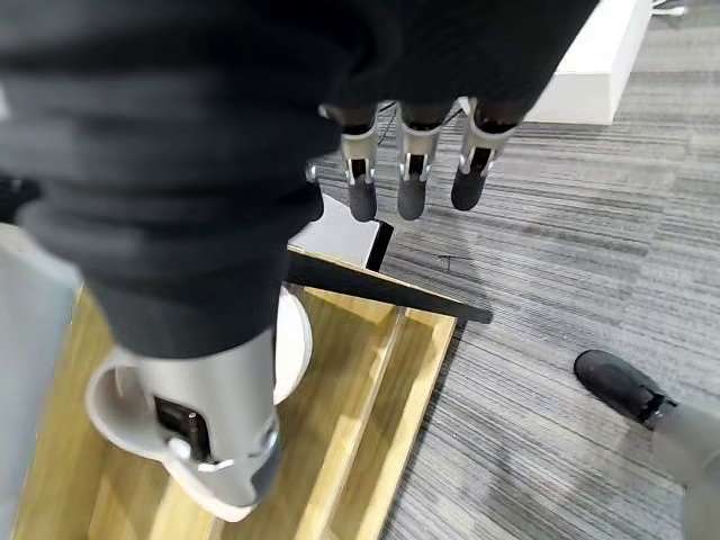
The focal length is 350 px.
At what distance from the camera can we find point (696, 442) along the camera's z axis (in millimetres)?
367

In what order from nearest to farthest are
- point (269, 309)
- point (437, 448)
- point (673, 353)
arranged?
point (269, 309), point (673, 353), point (437, 448)

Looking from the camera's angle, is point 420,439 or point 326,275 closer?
point 326,275

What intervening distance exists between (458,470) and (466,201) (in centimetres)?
60.1

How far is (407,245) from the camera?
0.762 metres

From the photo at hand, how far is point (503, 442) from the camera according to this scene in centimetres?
60.2

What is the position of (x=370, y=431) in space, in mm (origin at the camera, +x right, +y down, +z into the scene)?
(45, 253, 621)

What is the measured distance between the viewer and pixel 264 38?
0.040 metres

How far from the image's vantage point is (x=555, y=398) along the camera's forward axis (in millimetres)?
570

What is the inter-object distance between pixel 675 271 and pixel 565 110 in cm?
30.0

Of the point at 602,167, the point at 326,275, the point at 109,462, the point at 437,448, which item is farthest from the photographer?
the point at 437,448

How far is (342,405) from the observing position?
449mm

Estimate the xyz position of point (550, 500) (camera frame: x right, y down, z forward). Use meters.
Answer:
(0.322, 0.332, 0.553)

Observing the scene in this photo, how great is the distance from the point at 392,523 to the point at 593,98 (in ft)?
2.671

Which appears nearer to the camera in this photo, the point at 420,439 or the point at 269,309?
the point at 269,309

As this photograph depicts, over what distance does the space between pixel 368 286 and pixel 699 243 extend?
521mm

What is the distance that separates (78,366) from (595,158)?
2.552ft

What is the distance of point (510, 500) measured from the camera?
1.916 ft

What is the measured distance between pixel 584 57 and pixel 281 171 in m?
0.635

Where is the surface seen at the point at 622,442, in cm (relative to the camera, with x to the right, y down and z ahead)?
(40.6, 22.6, 51.5)

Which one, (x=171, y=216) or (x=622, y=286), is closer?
(x=171, y=216)

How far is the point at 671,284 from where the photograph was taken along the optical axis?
0.510 metres

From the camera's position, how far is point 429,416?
68.1 centimetres
